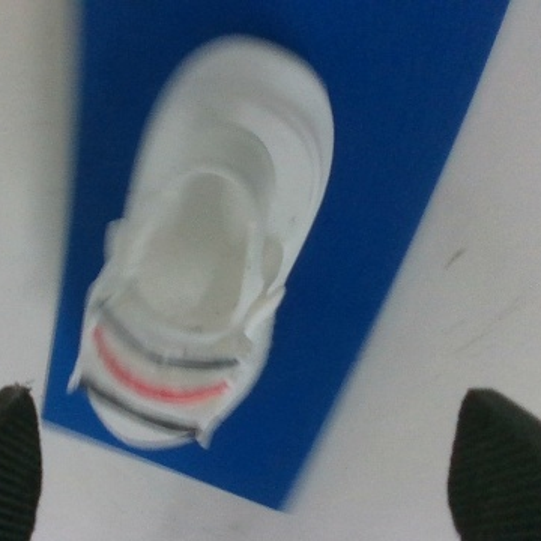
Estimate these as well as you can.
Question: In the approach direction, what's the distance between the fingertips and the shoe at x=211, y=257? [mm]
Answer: 75 mm in the pointing direction.

